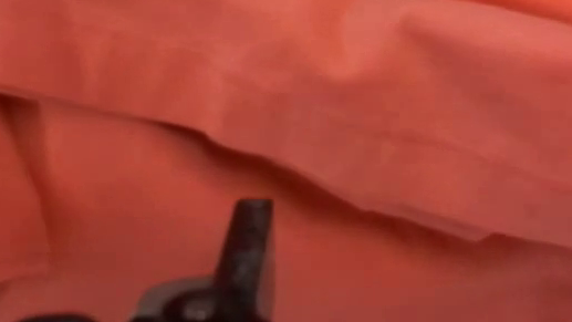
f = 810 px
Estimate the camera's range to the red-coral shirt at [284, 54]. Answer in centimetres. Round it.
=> 15
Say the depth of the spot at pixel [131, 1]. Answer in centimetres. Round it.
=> 15
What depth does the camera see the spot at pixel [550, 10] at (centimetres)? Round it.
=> 16
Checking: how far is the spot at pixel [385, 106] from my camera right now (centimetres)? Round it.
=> 14
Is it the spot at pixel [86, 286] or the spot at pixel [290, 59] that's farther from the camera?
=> spot at pixel [86, 286]
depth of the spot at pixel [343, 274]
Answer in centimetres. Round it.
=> 22
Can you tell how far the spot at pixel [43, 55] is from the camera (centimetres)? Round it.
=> 17
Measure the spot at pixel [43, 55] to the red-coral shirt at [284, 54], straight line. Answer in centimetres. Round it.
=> 5
